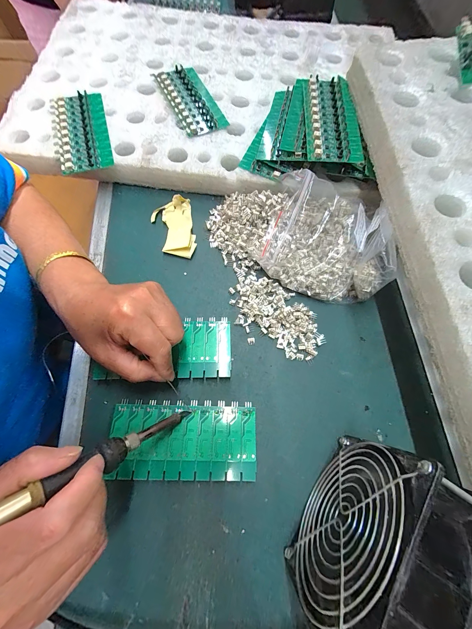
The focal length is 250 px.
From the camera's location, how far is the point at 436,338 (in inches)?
8.13

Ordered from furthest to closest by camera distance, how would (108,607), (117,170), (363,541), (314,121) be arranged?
(117,170) > (314,121) > (108,607) > (363,541)

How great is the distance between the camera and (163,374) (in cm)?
21.8

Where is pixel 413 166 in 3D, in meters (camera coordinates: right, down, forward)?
(0.169, -0.141, 0.233)

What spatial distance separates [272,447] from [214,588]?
119 mm

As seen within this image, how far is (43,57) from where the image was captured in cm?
37.9

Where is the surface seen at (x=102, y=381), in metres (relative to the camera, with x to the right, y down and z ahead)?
(-0.141, 0.071, 0.259)

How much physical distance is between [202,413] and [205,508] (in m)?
0.082

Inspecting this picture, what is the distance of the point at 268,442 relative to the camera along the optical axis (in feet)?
0.803

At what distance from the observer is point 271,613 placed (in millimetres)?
200

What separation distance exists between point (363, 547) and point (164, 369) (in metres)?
0.179

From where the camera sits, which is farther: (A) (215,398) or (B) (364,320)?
(B) (364,320)

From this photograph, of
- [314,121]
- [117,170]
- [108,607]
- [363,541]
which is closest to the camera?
[363,541]

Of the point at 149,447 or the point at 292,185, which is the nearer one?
the point at 149,447

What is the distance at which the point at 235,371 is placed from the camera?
26.8 centimetres

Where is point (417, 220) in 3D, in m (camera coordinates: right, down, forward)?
(0.163, -0.085, 0.220)

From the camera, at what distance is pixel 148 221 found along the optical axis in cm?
32.9

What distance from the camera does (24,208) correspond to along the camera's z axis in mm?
264

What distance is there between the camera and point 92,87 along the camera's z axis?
0.351 m

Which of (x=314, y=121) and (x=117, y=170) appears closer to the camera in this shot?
(x=314, y=121)

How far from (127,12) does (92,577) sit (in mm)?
776

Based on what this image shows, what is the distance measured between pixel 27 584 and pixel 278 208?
0.371 metres

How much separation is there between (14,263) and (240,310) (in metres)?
0.227
